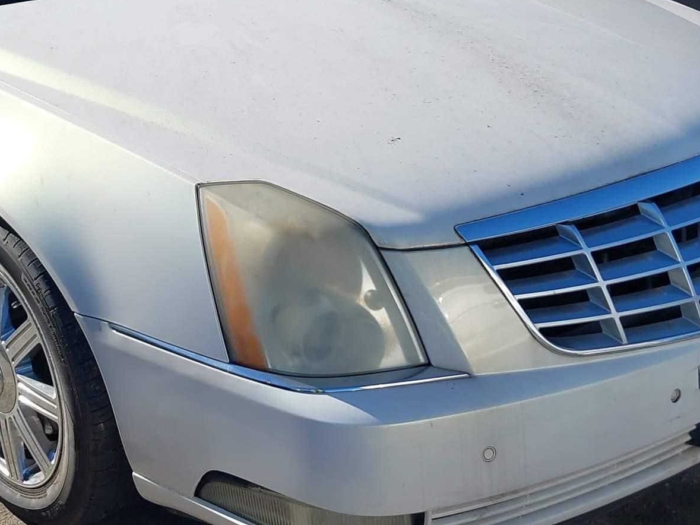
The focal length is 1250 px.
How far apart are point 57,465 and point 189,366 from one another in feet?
1.82

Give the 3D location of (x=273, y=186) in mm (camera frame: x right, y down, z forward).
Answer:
(-137, -135, 2227)

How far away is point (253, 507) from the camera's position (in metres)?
2.31

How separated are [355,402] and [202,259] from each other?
37 cm

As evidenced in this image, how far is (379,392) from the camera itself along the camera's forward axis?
2.15 m

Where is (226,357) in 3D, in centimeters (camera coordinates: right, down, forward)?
(-22, 17, 222)

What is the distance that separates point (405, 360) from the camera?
219 cm

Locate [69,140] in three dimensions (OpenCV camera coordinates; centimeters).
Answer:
(-56, -24, 243)

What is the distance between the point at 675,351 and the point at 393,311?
21.0 inches

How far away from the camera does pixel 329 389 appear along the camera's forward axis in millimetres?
2160

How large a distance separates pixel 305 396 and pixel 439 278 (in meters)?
0.31

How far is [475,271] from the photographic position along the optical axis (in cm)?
221

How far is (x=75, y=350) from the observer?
246 centimetres

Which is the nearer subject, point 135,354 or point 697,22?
point 135,354

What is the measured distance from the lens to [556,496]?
2.33 m

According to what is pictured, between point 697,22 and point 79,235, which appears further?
point 697,22

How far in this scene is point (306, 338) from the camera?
2200mm

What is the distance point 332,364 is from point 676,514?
1146mm

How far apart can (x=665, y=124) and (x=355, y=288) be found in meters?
0.77

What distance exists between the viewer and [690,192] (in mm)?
2460
